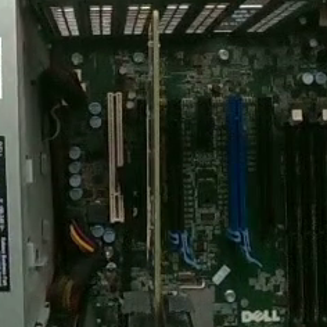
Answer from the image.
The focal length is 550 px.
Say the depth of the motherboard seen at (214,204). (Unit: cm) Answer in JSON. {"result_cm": 38.1}
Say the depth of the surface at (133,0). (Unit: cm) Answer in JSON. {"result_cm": 26.6}
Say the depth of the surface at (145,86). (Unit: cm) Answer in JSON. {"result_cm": 37.2}
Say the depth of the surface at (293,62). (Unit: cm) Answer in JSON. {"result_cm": 38.2}
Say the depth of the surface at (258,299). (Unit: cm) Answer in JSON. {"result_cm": 38.7}
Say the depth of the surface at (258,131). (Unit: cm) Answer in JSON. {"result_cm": 37.8}
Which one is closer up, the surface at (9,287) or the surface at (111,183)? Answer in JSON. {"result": "surface at (9,287)"}
